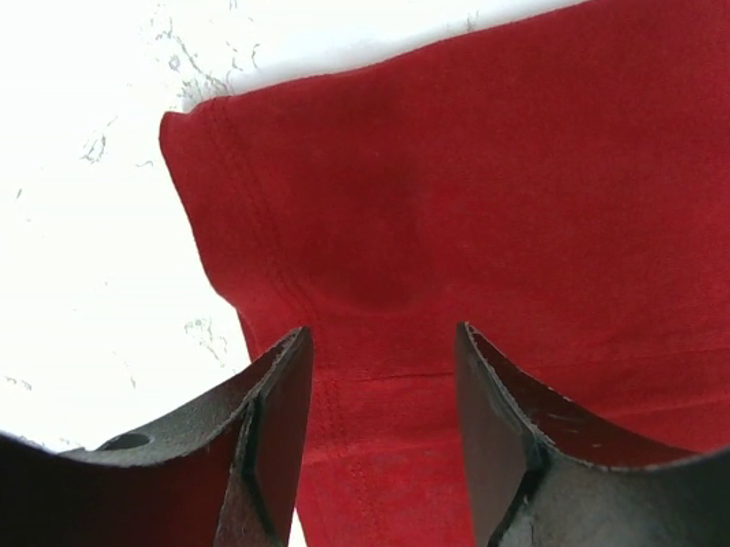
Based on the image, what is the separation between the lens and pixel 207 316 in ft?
0.662

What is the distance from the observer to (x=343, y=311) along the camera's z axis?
7.46 inches

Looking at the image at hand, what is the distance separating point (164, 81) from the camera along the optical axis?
18.0 cm

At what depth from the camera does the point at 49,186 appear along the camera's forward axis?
0.198m

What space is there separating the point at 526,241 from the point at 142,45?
0.141 m

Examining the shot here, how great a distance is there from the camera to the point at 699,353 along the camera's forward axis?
0.169 metres

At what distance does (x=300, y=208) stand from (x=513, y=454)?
12.1 cm

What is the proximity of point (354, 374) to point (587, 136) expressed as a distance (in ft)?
0.367

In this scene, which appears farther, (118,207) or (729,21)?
(118,207)

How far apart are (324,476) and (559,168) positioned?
0.144m

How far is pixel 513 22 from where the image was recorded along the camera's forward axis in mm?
155

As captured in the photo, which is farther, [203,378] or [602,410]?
[203,378]

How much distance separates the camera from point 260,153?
0.583 feet

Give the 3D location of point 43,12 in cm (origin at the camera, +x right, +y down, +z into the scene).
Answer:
(-10.7, -8.7, 18.1)

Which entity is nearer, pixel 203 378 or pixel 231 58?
pixel 231 58

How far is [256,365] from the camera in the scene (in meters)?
0.114

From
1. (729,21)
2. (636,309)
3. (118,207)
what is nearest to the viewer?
(729,21)

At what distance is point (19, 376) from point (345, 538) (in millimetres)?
150

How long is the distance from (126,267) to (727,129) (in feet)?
0.671

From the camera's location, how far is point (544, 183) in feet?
0.540

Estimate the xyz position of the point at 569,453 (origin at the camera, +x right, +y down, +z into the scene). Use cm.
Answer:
(2.6, 2.3, 6.6)

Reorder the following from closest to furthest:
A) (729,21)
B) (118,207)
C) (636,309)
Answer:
1. (729,21)
2. (636,309)
3. (118,207)

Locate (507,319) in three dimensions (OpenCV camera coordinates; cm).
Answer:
(4.8, 1.5, 17.7)
